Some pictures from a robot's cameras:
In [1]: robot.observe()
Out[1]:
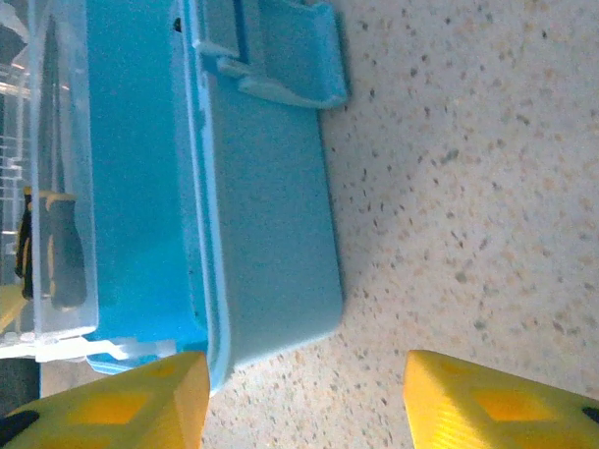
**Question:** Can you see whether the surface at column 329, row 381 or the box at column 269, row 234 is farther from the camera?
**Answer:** the surface at column 329, row 381

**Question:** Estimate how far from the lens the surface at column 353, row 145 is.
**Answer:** 17 cm

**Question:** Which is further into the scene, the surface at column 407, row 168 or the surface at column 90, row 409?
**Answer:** the surface at column 407, row 168

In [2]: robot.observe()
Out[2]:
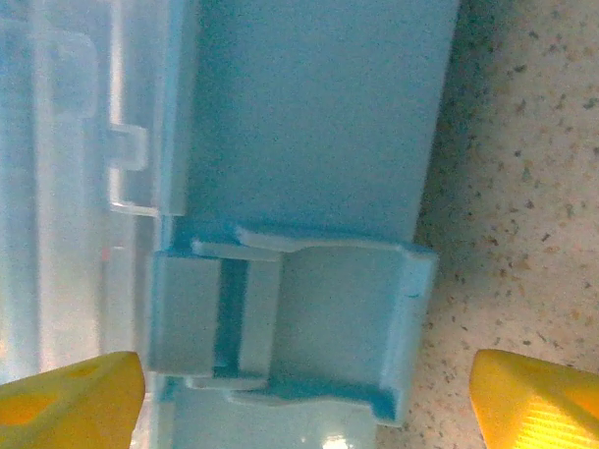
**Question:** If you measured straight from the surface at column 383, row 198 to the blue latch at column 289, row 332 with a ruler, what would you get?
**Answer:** 4 cm

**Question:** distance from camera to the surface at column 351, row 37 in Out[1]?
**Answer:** 17 cm

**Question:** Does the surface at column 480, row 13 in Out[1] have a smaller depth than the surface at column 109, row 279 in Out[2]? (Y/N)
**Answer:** N

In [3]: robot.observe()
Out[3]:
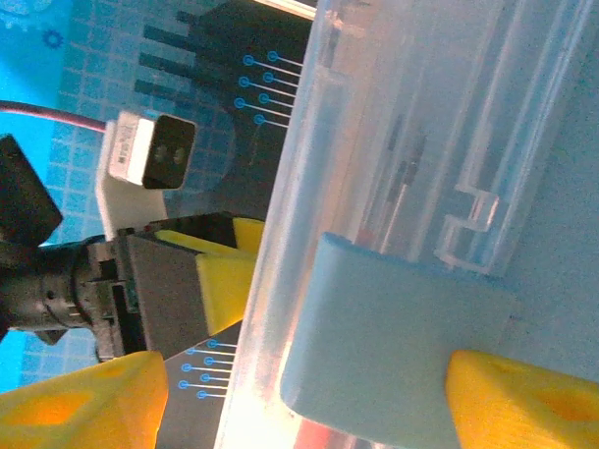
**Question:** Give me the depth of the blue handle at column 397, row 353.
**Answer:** 9 cm

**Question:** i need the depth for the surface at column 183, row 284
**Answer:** 16 cm

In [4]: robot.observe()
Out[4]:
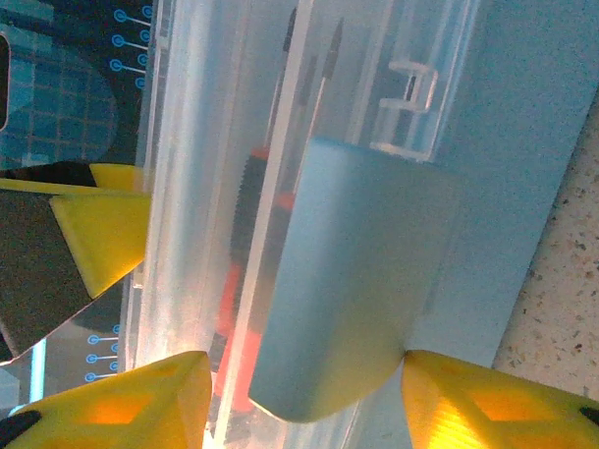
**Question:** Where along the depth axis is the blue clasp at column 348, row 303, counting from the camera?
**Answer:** 8 cm

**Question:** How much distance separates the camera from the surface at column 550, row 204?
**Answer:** 13 cm

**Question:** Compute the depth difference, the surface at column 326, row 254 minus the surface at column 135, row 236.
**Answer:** -6 cm

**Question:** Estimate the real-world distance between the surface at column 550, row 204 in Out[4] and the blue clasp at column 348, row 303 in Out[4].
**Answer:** 10 cm

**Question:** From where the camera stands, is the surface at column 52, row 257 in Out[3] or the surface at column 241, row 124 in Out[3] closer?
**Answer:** the surface at column 52, row 257 in Out[3]

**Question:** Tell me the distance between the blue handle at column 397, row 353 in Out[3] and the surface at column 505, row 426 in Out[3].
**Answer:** 3 cm

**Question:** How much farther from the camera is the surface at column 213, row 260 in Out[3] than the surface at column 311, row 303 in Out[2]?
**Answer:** 7 cm

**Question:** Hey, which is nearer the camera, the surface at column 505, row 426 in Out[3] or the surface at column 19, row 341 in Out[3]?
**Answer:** the surface at column 505, row 426 in Out[3]

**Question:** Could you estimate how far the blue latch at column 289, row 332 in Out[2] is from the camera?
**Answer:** 9 cm

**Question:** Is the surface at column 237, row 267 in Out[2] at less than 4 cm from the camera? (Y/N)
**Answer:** N

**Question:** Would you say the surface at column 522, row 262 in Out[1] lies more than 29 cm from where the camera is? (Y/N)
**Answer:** N

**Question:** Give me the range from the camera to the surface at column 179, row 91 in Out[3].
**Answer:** 64 cm

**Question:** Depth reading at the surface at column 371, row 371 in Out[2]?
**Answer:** 9 cm

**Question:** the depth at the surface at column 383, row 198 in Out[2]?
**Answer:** 9 cm

